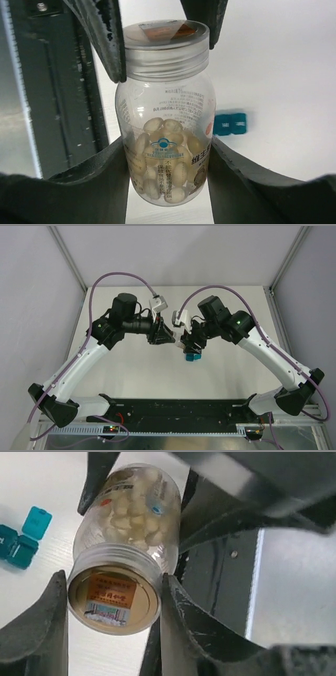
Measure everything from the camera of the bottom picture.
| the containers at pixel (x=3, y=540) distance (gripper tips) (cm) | 31.4 |
